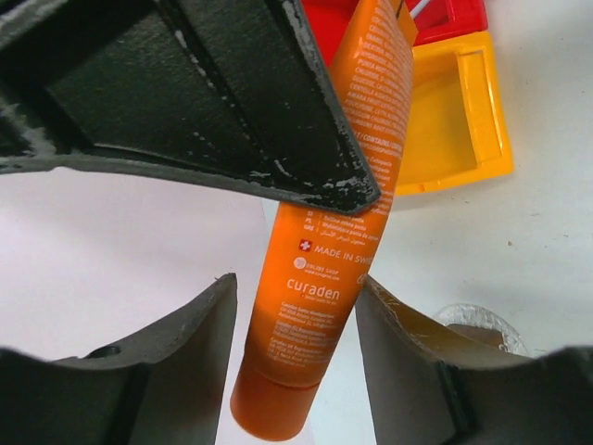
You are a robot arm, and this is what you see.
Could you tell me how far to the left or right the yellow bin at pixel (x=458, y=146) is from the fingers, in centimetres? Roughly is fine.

right by 16 centimetres

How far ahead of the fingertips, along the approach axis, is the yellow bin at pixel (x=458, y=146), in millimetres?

207 millimetres

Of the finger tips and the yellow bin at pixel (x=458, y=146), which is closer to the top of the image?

the yellow bin at pixel (x=458, y=146)

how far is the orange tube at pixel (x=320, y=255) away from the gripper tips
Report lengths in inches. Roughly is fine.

2 inches

